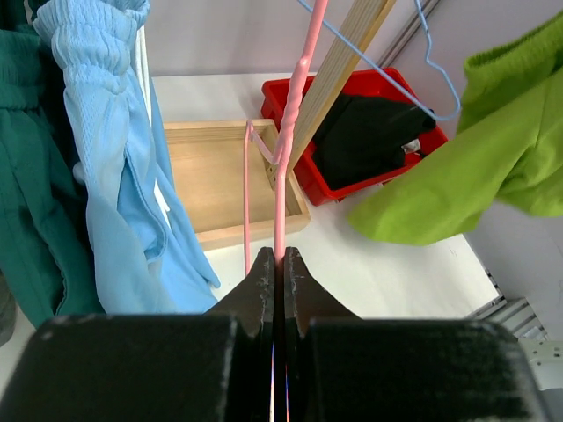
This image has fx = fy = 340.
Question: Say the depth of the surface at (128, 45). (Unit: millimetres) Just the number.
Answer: 211

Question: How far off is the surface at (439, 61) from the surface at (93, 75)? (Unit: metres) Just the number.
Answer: 0.930

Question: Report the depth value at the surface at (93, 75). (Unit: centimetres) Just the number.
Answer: 17.6

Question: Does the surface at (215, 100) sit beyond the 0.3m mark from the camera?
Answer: Yes.

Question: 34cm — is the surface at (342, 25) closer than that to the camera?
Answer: No.

